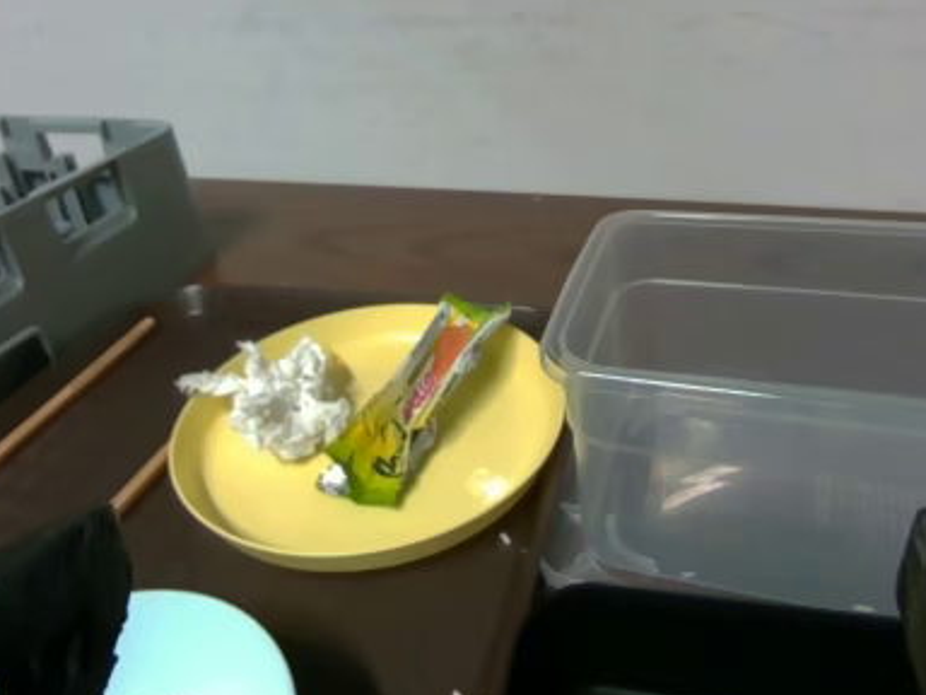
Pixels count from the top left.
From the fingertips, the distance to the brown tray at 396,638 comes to 21.4 cm.
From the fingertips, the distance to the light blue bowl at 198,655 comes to 19.2 cm.
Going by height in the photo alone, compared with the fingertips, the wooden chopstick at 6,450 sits higher.
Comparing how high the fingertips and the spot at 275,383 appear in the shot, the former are lower.
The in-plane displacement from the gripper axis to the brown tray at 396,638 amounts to 4.0 cm left and 16.3 cm down.
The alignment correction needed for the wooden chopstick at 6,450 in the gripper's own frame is 25.2 cm left and 16.4 cm down.
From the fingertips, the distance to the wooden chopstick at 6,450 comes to 38.9 cm.
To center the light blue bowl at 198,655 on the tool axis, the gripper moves 9.6 cm left and 13.3 cm down.
